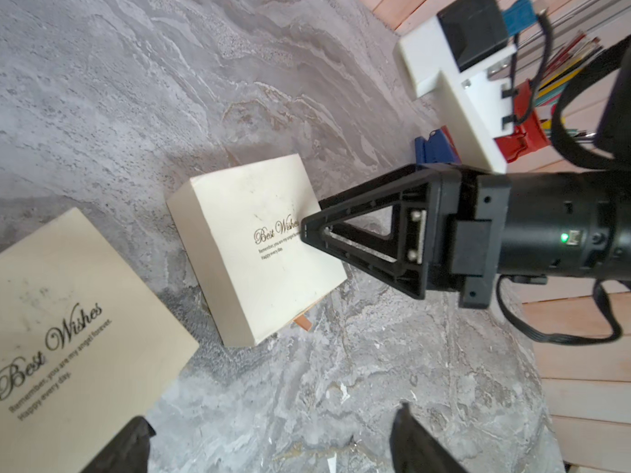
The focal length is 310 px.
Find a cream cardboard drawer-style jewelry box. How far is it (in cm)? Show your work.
Pixel: (239, 210)
Edge pixels: (228, 168), (290, 321)
Span in the image = sqrt((290 - 228)^2 + (321 - 168)^2) = 165 px
True span ≈ 9.0 cm
Distance = focal length * true span / span in the image = 310 * 9.0 / 165 = 16.9 cm
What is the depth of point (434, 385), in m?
0.325
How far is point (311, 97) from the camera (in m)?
0.305
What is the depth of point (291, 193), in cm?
20.2
